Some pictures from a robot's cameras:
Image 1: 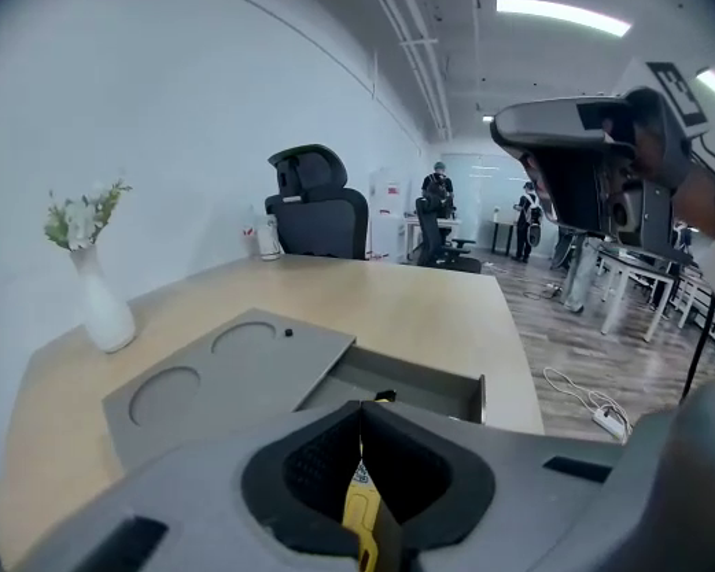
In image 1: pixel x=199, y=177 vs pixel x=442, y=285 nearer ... Pixel x=442, y=285.
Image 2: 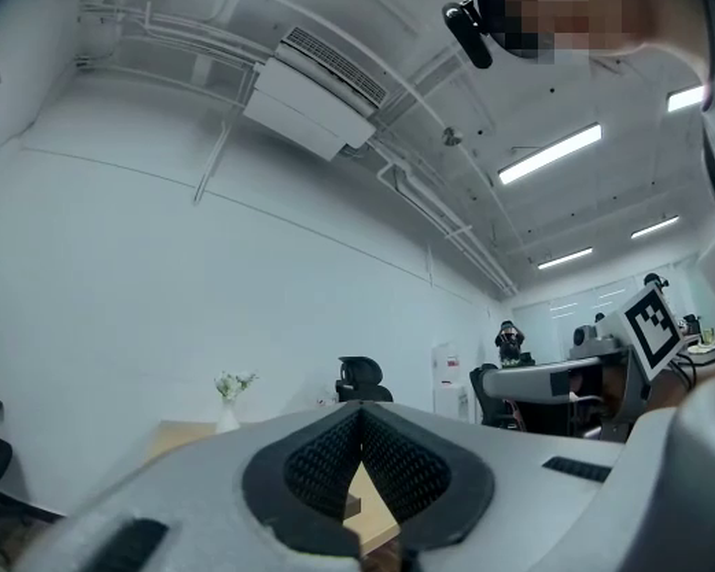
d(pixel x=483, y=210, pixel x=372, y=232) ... 2.720 m.
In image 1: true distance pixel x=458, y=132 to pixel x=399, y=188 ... 3.837 m.
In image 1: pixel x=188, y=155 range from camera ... 0.578 m.
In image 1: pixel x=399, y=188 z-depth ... 1.960 m.
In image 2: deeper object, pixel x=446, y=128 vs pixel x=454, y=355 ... Pixel x=454, y=355.
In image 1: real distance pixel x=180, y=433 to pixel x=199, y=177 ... 0.901 m.
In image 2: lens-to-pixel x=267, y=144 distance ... 1.620 m.
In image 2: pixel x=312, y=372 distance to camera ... 1.299 m.
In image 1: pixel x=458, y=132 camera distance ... 3.967 m.
